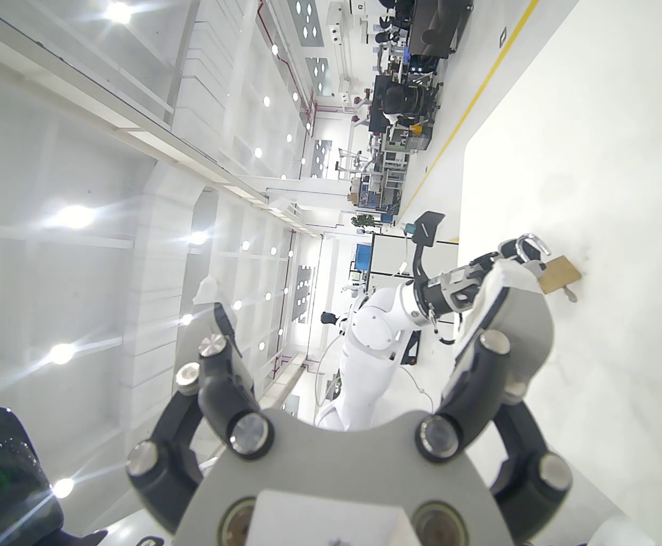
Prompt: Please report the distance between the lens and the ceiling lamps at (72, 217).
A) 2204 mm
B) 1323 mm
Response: A) 2204 mm

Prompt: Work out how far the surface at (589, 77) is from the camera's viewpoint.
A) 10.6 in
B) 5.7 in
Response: A) 10.6 in

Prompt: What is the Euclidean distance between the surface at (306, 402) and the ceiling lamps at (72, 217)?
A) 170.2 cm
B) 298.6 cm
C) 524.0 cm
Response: C) 524.0 cm

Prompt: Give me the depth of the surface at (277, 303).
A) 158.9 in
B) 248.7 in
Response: B) 248.7 in

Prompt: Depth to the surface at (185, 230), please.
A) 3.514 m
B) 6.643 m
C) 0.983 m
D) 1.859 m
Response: A) 3.514 m

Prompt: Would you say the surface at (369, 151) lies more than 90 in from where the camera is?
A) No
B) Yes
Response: B) Yes

